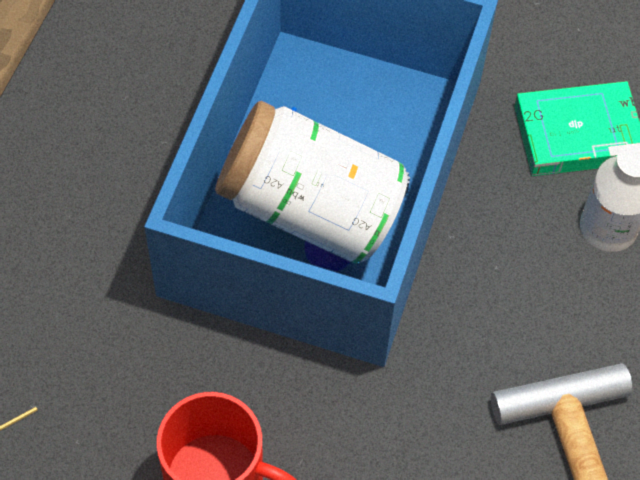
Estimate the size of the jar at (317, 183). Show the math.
True span ≈ 13.7 cm
Endpoints: (233, 144), (393, 220)
Span in pixels = √((393 - 233)² + (220 - 144)²) = 177 px
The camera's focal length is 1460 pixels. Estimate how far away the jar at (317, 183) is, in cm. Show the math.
Depth = focal length · true span / span in pixels = 1460 · 13.7 / 177 = 113.0 cm
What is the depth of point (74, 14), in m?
1.359
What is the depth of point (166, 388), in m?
1.184
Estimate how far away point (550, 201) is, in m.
1.276
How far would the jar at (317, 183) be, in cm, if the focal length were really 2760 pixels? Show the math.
Depth = focal length · true span / span in pixels = 2760 · 13.7 / 177 = 213.6 cm
